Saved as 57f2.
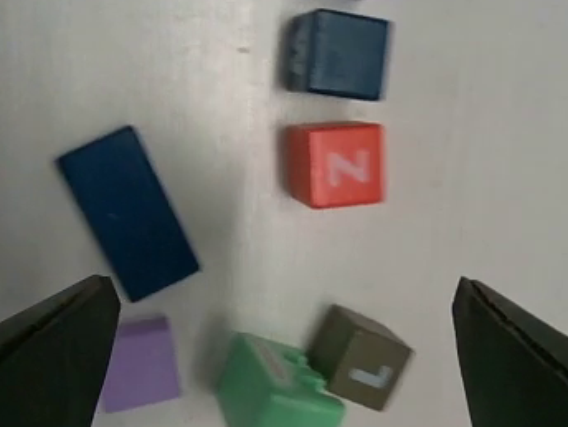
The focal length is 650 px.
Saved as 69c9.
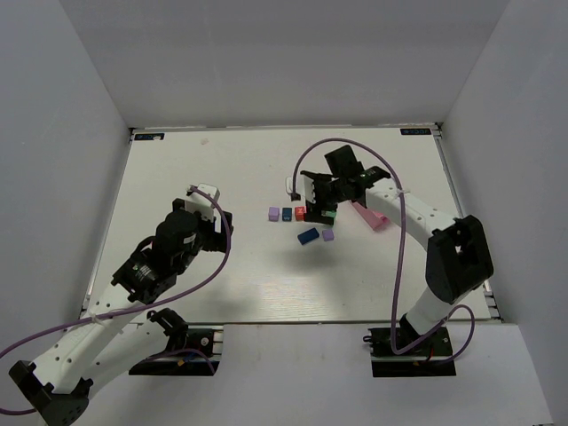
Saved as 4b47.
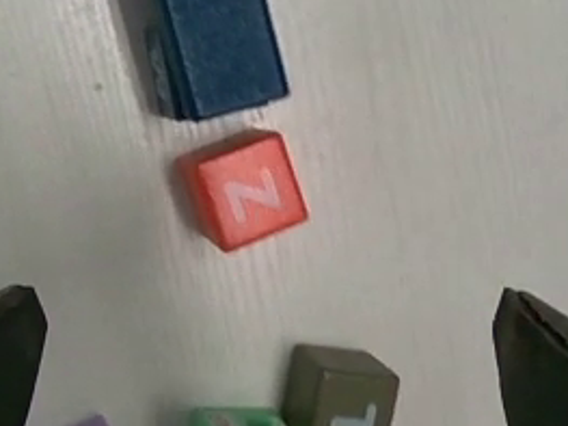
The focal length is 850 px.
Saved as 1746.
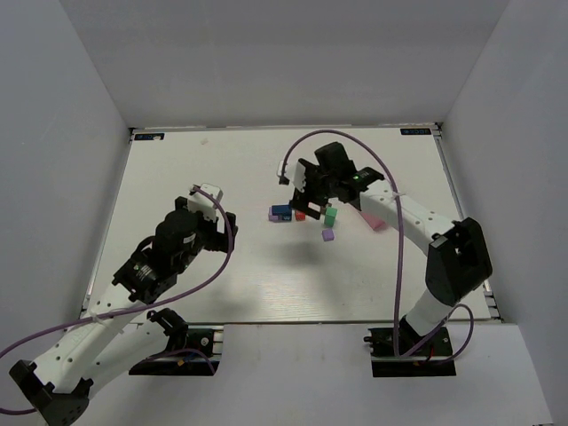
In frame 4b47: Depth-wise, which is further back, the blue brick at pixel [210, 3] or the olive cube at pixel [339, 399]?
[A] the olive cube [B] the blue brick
A
